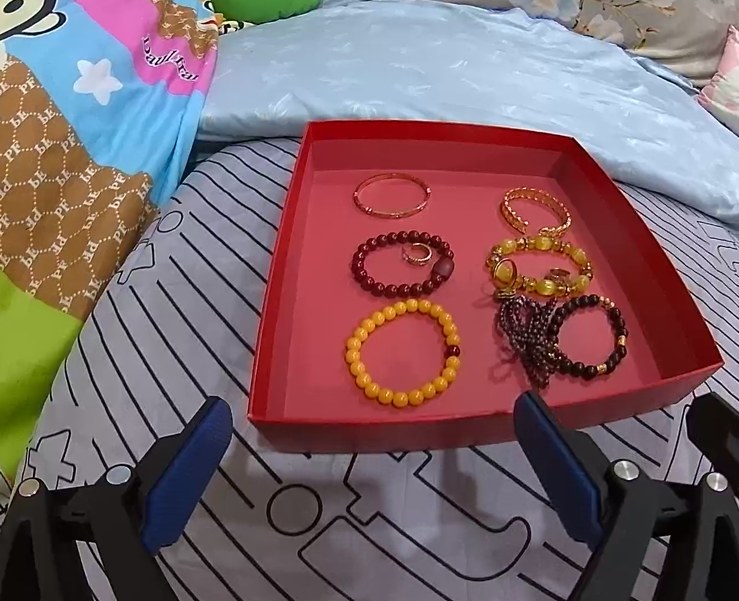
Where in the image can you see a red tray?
[692,321]

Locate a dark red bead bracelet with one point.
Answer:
[401, 267]

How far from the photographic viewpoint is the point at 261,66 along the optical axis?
1.282ft

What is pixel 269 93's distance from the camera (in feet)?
1.09

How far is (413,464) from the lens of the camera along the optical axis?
0.16 meters

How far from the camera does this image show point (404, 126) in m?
0.28

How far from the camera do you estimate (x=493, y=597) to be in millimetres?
118

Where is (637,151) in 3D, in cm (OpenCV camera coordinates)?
(30.0, -16.4, 30.5)

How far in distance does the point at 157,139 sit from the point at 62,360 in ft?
0.75

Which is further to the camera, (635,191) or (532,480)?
(635,191)

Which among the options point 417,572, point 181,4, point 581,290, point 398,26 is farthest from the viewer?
point 398,26

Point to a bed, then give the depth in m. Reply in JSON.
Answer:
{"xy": [369, 530], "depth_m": 0.141}

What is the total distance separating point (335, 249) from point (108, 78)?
320 millimetres

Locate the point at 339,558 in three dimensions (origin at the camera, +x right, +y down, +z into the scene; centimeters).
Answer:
(-1.3, 11.3, 13.3)

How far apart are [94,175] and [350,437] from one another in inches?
12.87

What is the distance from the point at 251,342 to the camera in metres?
0.20

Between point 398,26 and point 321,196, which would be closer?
point 321,196

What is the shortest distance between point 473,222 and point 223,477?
0.24m

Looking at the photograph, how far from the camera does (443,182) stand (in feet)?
0.97

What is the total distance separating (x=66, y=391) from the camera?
0.17m

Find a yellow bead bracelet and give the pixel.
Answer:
(401, 354)

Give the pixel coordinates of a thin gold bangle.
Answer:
(392,194)
